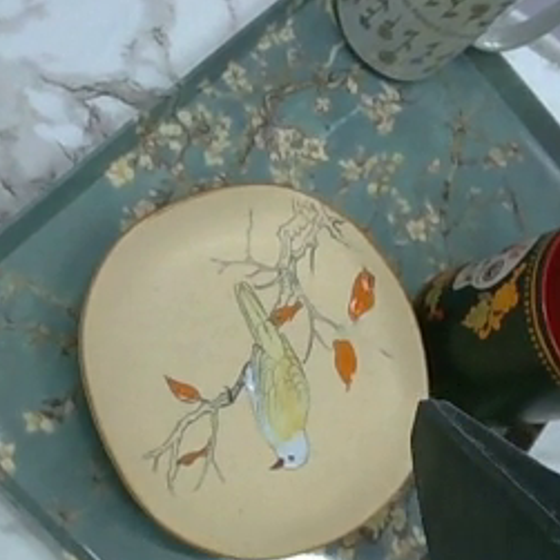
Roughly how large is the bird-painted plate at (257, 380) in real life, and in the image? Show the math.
Actual span ≈ 19.5 cm
Opposite edges: (192, 197), (318, 545)
Apparent span = sqrt((318 - 192)^2 + (545 - 197)^2) = 370 px
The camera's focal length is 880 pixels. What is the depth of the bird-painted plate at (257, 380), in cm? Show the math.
Depth = focal length * actual span / apparent span = 880 * 19.5 / 370 = 46.4 cm
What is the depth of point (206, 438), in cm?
45.7
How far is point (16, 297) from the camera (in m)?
0.446
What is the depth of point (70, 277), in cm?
46.0
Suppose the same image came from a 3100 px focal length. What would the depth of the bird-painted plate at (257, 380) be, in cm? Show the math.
Depth = focal length * actual span / apparent span = 3100 * 19.5 / 370 = 163.4 cm
